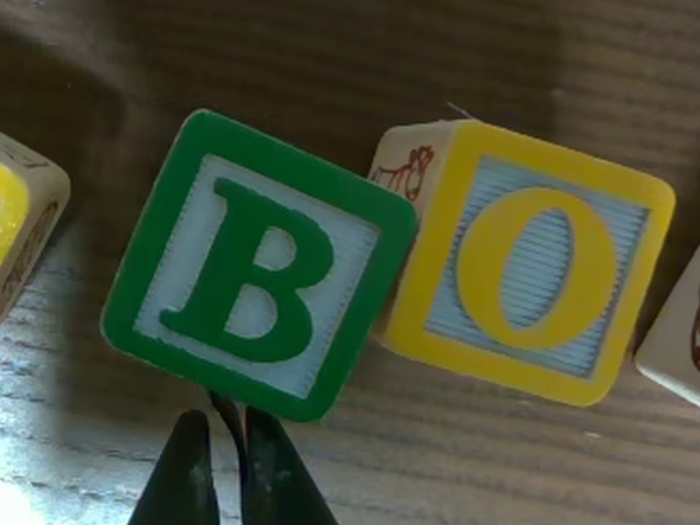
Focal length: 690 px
Distance from camera: which is greater, the spot at (423, 412) or the spot at (186, 223)?
Farther: the spot at (423, 412)
Length of the straight line joining the spot at (423, 412) and the spot at (656, 41)? In centimetres, please.
Approximately 7.2cm.
Now determine: the spot at (656, 41) or the spot at (169, 240), which is farther from the camera?
That would be the spot at (656, 41).
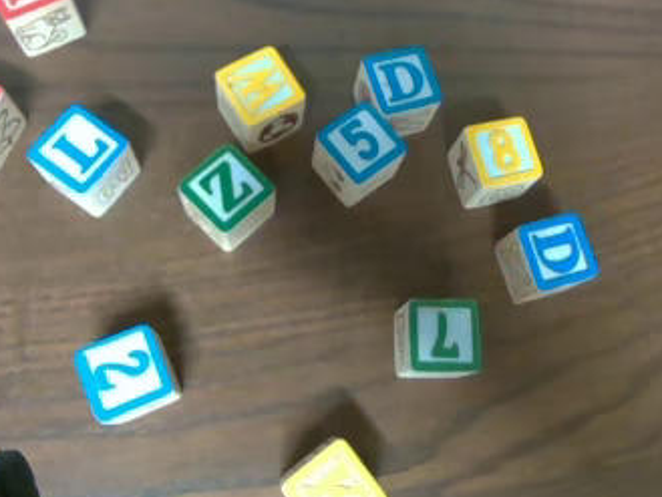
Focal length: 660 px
Length of the straight line joining the spot at (121, 172) and the spot at (214, 99)? In centimetres, please.
Approximately 6.2cm.
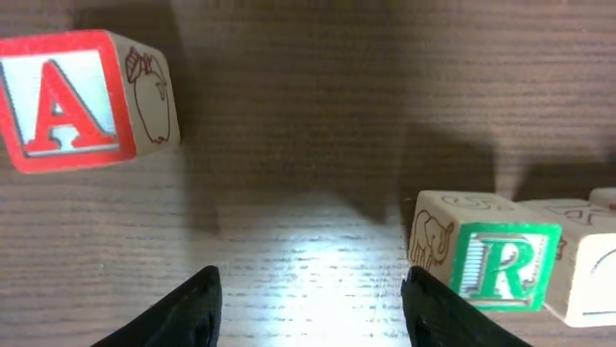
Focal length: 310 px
Length of the straight line joining the spot at (211, 78) and the spot at (555, 79)? In centimetres, please.
Approximately 11.7cm.
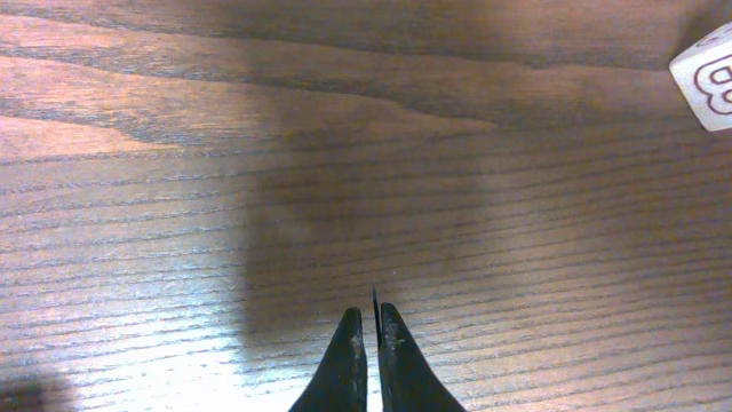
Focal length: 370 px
Length of the straight line joining the spot at (73, 174) and the spot at (74, 354)? In centimetres, please.
Approximately 5.3cm.
